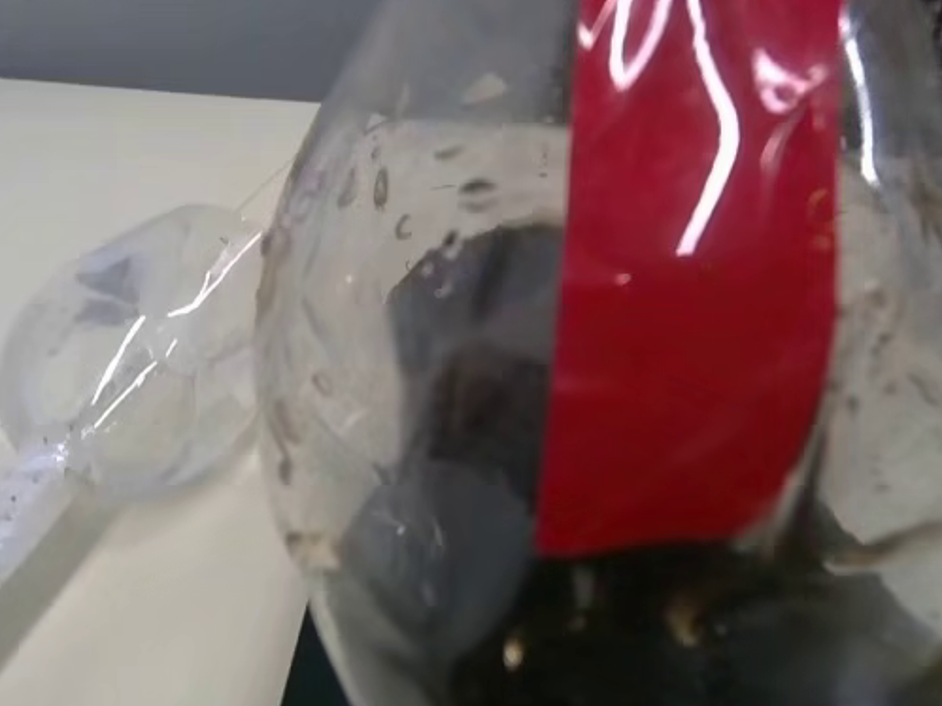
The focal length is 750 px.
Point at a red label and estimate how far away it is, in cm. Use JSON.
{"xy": [697, 319], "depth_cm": 6.8}
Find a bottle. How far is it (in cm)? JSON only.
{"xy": [642, 348], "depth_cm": 6.9}
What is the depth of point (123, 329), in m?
0.20
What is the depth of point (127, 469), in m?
0.20
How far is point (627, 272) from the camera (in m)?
0.07
